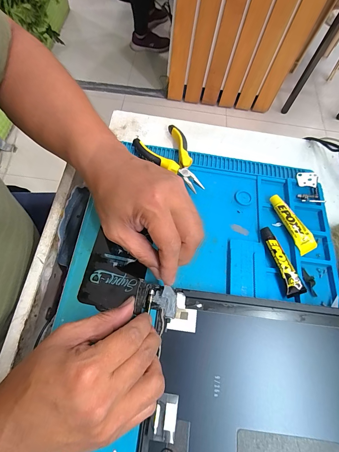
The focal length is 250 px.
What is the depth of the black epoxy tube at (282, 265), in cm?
30.7
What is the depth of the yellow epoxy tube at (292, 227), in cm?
33.0
